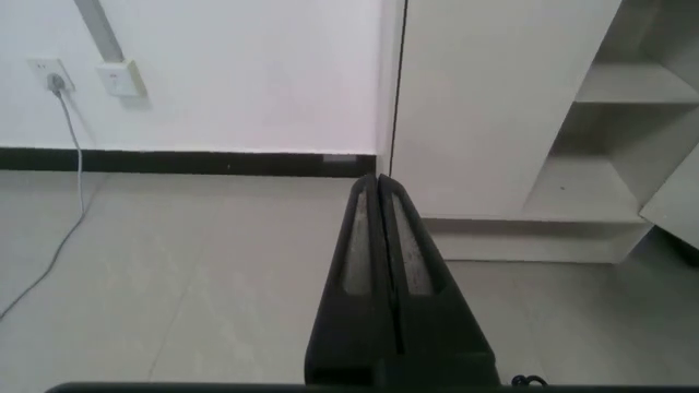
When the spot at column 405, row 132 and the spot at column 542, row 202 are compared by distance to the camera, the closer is the spot at column 405, row 132.
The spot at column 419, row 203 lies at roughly 20.5 inches from the camera.
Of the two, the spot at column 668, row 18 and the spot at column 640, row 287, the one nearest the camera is the spot at column 668, row 18.
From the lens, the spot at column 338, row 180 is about 29.8 inches away.
